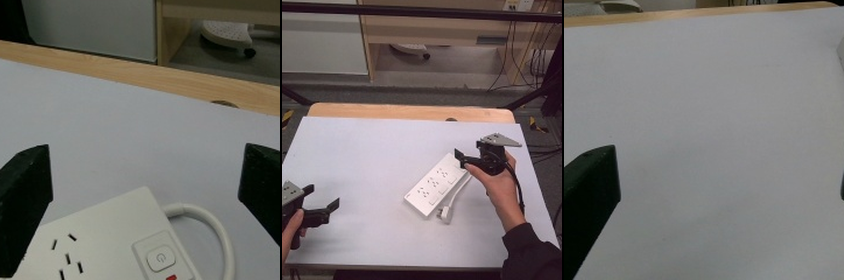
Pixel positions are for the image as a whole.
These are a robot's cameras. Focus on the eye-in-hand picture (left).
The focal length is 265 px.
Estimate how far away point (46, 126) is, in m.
0.33
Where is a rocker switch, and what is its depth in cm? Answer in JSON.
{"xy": [160, 257], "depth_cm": 17.4}
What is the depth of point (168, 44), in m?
1.55
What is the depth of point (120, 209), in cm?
20.5
